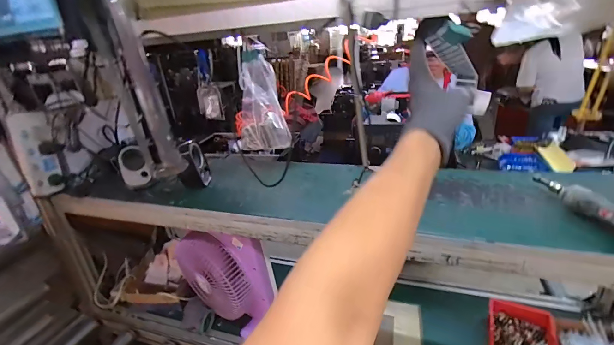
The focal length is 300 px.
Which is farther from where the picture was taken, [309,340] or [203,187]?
[203,187]

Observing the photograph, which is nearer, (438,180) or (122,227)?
(438,180)

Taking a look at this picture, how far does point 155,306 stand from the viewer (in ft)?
3.095

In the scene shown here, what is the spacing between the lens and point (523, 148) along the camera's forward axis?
1713 mm

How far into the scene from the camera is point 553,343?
27.63 inches

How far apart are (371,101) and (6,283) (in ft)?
4.447

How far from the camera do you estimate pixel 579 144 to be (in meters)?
1.463

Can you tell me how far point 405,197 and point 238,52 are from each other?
745 mm

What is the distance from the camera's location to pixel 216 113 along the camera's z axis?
1.356m

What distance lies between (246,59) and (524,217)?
0.775 metres

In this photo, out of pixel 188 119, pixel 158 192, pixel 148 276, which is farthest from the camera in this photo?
pixel 188 119

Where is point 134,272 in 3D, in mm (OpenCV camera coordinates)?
(-599, 346, 1055)

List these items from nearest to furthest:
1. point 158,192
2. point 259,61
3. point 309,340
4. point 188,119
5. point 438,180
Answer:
point 309,340 → point 438,180 → point 158,192 → point 259,61 → point 188,119

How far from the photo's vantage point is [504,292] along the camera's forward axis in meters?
0.909

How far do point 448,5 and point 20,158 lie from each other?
0.989 meters

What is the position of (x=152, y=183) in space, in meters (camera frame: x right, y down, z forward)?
(-0.416, 0.030, 0.818)

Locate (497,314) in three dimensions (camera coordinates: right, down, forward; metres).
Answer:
(0.493, 0.366, 0.786)

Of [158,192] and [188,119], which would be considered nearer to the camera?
[158,192]

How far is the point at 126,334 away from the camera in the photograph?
936mm

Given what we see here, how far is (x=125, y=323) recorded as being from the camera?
37.38 inches

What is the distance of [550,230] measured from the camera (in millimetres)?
531

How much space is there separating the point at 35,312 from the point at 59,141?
1.770 feet

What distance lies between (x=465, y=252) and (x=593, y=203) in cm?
21.1
